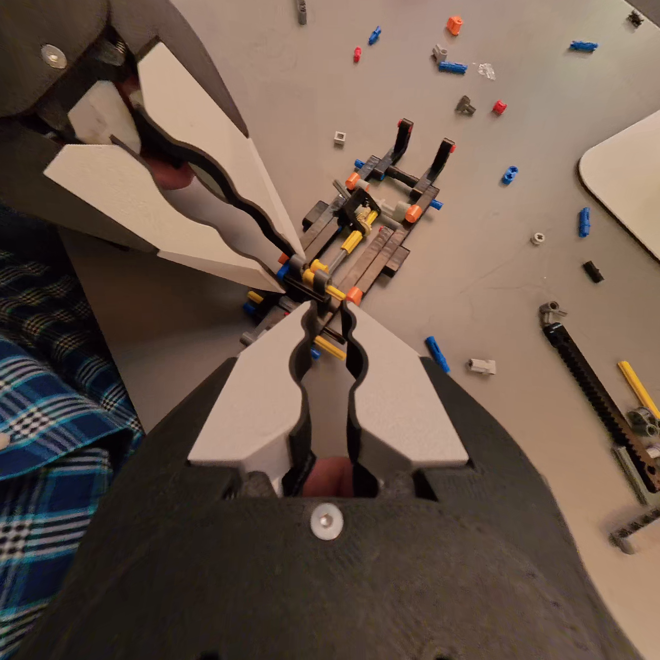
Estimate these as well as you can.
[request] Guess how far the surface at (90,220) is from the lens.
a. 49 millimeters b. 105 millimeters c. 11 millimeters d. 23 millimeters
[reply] b
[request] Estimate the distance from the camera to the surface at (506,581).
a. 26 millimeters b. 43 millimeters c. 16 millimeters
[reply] b
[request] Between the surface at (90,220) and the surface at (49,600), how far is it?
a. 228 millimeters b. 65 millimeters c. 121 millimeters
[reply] c
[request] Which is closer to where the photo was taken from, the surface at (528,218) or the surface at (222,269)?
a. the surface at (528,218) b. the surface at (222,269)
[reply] b
